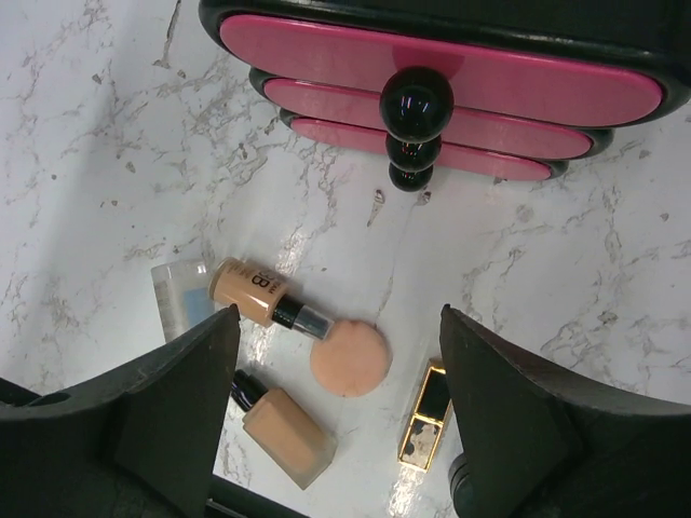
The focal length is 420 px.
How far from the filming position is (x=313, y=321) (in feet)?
1.02

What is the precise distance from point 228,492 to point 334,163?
284 millimetres

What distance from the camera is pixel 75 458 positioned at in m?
0.06

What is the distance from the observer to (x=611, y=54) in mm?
136

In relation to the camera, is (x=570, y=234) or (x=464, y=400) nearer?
(x=464, y=400)

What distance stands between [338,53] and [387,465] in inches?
11.45

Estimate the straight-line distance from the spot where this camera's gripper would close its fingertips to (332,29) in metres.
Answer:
0.11

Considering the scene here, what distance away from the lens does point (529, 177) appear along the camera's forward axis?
11.20 inches

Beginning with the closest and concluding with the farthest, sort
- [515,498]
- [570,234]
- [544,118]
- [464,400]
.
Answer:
[515,498] < [464,400] < [544,118] < [570,234]

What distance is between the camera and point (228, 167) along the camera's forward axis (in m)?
0.35

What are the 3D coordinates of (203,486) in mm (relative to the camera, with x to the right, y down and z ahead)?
(-37, 61, 112)

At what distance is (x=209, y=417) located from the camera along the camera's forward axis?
0.386ft

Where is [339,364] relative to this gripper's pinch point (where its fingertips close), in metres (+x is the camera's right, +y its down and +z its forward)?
(-0.001, 0.058, 0.172)

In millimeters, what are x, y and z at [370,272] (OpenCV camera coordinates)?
(21, 10, 329)

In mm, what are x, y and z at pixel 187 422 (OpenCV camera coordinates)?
(-37, 39, 100)

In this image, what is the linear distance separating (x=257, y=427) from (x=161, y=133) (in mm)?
253

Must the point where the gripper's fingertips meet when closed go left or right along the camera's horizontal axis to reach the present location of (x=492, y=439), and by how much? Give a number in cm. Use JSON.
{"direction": "right", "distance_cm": 3.7}

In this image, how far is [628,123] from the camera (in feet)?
0.57

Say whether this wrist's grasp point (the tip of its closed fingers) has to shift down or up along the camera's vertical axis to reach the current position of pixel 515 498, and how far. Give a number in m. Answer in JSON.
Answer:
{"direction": "down", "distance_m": 0.028}

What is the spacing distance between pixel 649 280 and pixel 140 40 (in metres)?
0.45

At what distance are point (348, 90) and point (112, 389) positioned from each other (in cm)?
17.9

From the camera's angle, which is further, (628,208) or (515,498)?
(628,208)

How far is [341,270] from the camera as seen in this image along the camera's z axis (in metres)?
0.33

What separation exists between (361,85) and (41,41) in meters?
0.35

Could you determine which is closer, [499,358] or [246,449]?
[499,358]

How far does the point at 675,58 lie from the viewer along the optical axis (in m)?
0.13

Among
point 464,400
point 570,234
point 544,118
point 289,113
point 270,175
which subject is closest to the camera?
point 464,400
